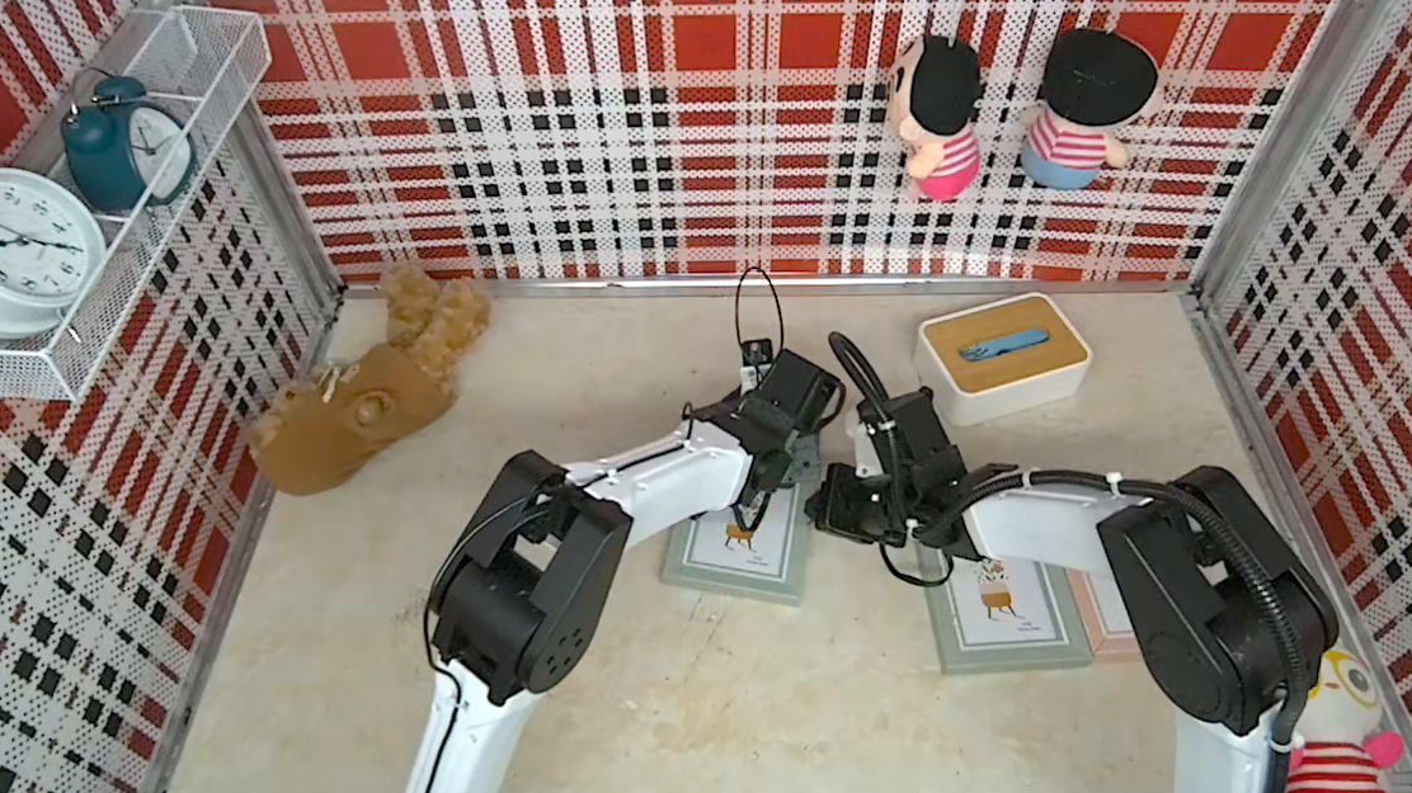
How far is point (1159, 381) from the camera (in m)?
1.13
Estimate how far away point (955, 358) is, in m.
1.09
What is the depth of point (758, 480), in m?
0.76
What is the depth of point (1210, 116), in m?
1.08
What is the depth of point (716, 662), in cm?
91.2
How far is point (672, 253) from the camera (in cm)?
127.5
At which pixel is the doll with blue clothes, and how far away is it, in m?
(1073, 130), 0.990 m
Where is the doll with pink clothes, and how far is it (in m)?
(933, 112), 0.951 m
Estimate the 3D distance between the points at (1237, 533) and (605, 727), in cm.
58.4
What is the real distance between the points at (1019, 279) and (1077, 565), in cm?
72.1
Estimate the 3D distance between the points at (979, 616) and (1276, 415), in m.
0.51
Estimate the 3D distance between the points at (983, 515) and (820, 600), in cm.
28.0
